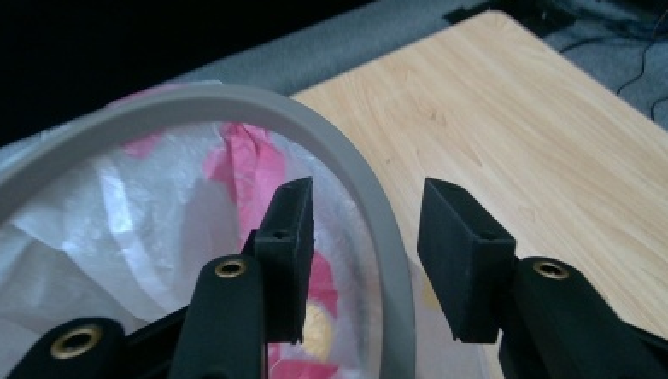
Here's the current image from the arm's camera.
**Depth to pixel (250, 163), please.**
Its depth is about 17.6 centimeters.

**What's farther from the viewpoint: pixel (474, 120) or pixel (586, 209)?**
Pixel (474, 120) is the more distant one.

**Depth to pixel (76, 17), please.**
I'd say 99.1 centimeters.

